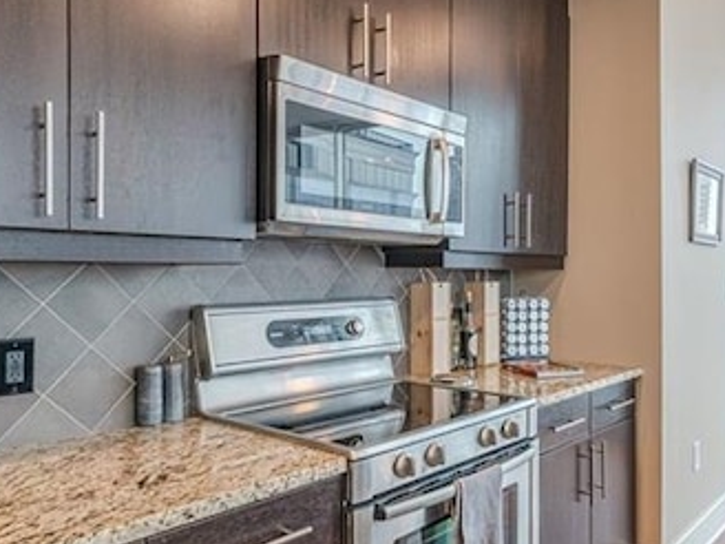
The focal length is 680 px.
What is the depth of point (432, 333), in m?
2.58
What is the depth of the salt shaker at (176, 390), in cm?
179.7
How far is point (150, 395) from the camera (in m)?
1.75
